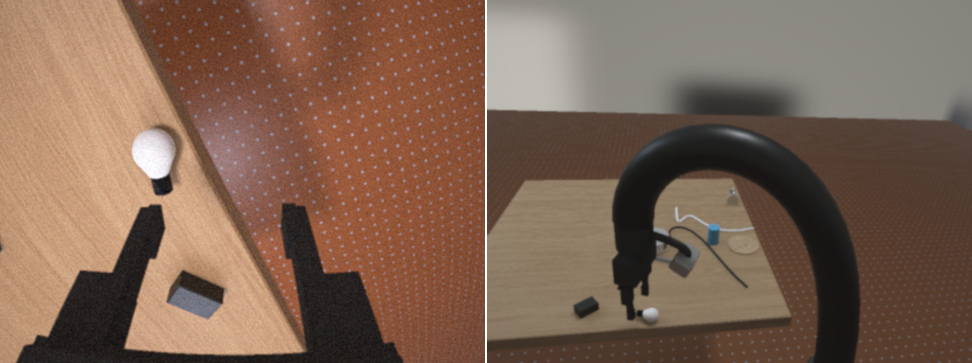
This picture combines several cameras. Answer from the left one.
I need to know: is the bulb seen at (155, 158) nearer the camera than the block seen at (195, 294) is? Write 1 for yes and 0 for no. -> 1
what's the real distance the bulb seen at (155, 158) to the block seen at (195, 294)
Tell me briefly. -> ~12.7 centimetres
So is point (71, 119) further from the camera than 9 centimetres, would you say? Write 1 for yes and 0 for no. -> 1
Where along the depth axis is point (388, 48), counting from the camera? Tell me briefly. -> 98.3 centimetres, roughly.
